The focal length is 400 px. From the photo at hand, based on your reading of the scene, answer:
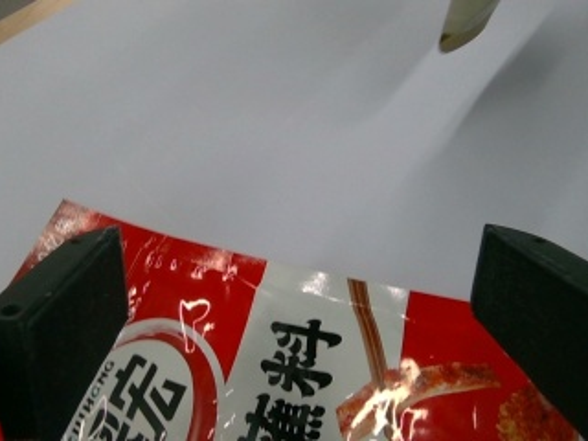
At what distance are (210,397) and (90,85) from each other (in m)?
0.22

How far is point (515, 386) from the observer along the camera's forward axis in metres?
0.13

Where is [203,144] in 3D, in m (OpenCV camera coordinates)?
(-0.051, -0.043, 0.220)

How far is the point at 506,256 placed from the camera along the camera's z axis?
8.7cm

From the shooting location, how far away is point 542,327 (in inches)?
3.11

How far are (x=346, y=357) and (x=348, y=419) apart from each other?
2.0 cm

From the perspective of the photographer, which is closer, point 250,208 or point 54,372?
point 54,372

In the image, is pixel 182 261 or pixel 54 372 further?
pixel 182 261

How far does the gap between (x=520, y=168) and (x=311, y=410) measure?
0.15 meters

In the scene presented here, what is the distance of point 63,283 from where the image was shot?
2.57 inches

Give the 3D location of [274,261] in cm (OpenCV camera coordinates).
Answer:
(-0.9, 1.8, 17.5)

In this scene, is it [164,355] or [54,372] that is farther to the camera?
[164,355]

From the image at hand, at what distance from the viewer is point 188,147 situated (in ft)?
0.72

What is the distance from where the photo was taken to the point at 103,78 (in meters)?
0.26

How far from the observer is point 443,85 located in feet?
0.78

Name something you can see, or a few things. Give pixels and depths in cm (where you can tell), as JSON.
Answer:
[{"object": "red packet", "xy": [307, 359], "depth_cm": 14.2}, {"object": "green pouch", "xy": [469, 21]}]

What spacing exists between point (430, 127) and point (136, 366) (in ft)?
0.60

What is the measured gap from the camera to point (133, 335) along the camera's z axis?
153 millimetres
